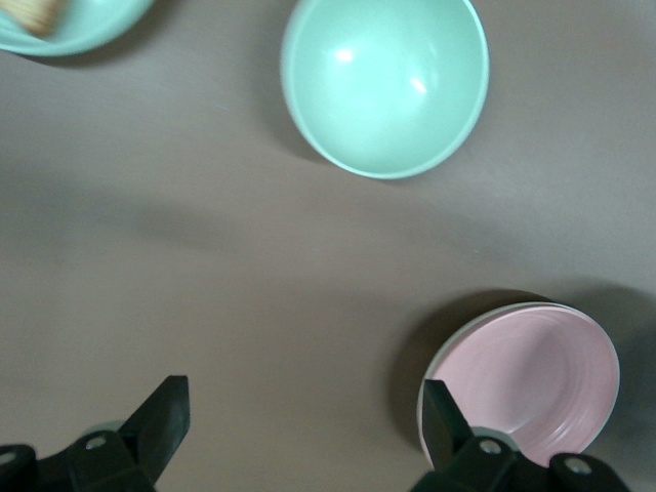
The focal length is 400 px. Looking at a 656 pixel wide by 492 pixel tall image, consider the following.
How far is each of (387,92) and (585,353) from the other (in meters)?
0.297

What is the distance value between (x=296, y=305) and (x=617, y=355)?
0.327m

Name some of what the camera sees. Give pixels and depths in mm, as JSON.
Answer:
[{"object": "pink plate", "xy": [523, 384], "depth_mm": 382}]

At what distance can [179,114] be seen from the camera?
0.999 feet

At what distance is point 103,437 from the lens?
10.7 centimetres

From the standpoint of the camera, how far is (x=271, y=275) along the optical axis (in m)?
0.345

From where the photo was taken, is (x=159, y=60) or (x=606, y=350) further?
(x=606, y=350)

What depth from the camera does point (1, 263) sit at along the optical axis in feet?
1.052

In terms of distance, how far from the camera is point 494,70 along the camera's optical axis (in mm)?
316

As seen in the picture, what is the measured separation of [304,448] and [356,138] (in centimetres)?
30.2

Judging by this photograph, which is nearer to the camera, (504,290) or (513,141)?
(513,141)

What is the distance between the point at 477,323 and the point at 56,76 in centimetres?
38.3

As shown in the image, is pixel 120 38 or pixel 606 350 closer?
pixel 120 38

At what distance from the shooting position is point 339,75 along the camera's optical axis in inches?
11.60

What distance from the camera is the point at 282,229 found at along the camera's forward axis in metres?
0.335

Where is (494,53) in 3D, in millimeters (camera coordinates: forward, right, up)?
(313, 130, 156)

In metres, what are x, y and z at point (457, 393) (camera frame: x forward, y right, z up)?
(0.368, 0.118, -0.133)

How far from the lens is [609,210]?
1.171 feet
